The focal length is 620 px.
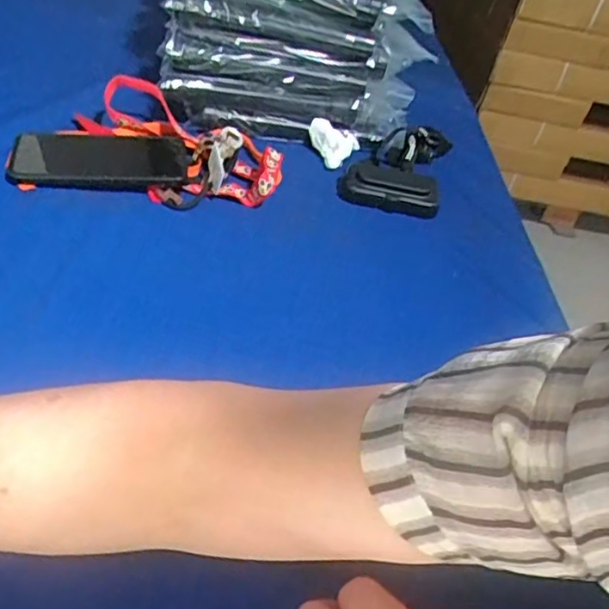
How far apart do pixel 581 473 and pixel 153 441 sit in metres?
0.20

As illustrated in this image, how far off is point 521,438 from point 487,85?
2140mm

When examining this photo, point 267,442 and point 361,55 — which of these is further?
point 361,55

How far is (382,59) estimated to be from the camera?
2.618 ft

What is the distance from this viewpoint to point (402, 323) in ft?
2.31

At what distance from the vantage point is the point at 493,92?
2.19 metres

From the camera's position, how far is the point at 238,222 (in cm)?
65.5

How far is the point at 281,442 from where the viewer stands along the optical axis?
0.30 m

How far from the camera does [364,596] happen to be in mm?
316

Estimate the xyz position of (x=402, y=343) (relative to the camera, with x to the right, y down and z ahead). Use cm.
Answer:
(11.2, 4.5, 71.4)

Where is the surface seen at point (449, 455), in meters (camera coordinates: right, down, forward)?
(0.060, 0.062, 0.257)

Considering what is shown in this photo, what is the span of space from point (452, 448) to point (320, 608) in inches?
4.80

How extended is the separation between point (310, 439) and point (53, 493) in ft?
0.45

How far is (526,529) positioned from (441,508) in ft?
0.11

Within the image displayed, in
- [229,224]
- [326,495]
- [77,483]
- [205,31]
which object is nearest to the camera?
[326,495]

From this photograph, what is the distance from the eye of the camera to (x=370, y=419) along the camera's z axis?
0.29m

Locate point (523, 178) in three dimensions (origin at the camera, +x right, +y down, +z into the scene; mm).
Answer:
(796, -458, 2271)

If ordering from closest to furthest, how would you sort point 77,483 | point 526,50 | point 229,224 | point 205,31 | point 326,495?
1. point 326,495
2. point 77,483
3. point 229,224
4. point 205,31
5. point 526,50

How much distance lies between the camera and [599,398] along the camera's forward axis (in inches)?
8.84

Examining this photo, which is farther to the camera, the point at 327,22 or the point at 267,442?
the point at 327,22

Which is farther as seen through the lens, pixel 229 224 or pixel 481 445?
pixel 229 224

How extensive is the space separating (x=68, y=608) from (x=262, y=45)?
2.138 ft

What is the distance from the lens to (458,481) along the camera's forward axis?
255 millimetres
